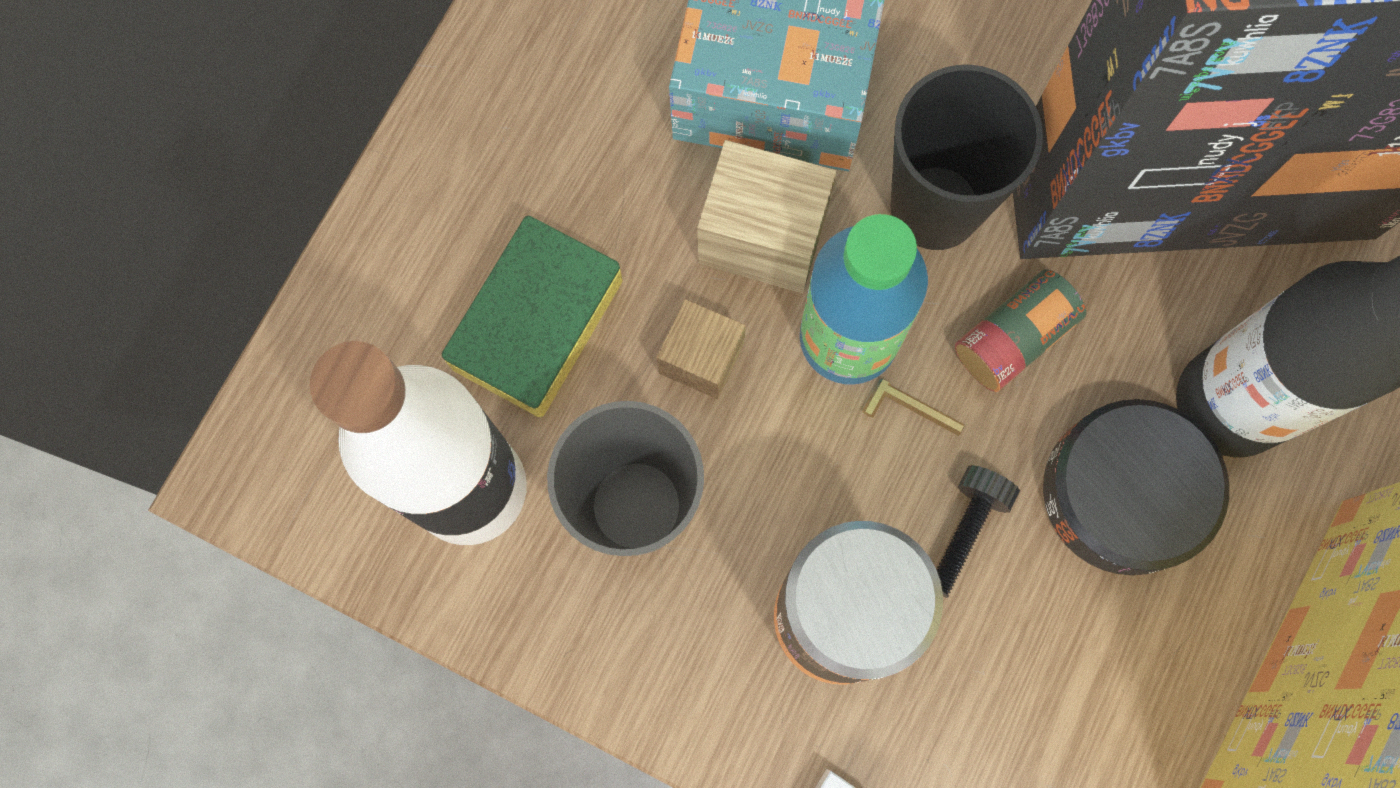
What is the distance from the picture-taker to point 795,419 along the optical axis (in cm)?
70.7

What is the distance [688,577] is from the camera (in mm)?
689

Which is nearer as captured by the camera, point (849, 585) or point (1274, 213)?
point (849, 585)

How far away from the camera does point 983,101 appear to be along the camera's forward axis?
66.5cm

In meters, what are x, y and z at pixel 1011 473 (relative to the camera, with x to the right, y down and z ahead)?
(0.161, 0.041, 0.699)

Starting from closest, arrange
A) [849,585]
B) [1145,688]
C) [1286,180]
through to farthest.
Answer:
1. [849,585]
2. [1286,180]
3. [1145,688]

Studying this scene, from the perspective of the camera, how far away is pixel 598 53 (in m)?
0.755

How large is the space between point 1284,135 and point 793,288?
0.820 feet

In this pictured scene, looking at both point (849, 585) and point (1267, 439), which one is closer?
point (849, 585)

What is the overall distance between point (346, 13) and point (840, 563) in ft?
2.196

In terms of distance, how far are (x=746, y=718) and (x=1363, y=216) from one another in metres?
0.402

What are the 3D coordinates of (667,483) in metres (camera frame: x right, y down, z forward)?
(-0.017, 0.046, 0.696)

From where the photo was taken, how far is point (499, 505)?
64.5 centimetres

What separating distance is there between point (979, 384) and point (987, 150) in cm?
12.1

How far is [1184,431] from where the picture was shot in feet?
2.191

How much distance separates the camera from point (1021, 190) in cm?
71.3

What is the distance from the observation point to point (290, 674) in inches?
62.02
